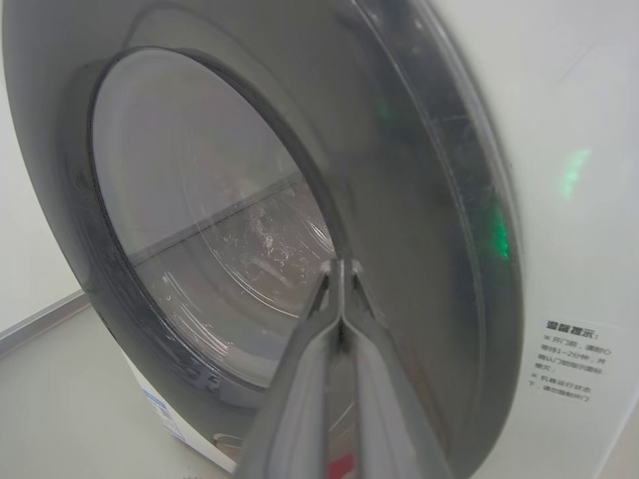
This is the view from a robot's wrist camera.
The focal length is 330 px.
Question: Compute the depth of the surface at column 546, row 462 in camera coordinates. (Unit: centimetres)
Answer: The depth is 16.7 cm.

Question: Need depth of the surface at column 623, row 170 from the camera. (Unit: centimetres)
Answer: The depth is 10.5 cm.

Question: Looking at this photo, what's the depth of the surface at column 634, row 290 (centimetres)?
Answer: 11.7 cm or so.

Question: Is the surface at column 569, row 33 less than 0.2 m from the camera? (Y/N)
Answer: Y

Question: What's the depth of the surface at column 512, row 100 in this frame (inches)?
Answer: Maybe 4.5 in.

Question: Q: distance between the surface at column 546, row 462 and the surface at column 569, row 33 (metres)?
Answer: Estimated: 0.201 m.

